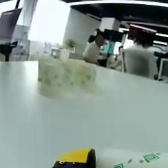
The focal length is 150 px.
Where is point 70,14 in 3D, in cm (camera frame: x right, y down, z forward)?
(-78.5, -286.6, 578.3)

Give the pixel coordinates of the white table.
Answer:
(5,125)

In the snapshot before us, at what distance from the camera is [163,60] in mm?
1941

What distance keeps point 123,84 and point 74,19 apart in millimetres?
5958

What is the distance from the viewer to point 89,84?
506 mm

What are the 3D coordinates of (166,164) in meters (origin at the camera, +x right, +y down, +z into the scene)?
(0.051, 0.056, 0.077)

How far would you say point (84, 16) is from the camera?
6145 mm

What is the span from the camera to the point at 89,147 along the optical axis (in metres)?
0.215

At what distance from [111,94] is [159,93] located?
0.271m

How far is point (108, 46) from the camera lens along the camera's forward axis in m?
4.568

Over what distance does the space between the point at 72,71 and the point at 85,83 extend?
6.8 centimetres

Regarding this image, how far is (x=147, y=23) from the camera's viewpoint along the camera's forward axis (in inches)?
197.32

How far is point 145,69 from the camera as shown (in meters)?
1.455

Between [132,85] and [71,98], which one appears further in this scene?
[132,85]

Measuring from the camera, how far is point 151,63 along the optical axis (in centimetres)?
139.0

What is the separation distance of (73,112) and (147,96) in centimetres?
34.4

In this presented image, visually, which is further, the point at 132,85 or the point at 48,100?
the point at 132,85

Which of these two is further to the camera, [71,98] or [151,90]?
[151,90]
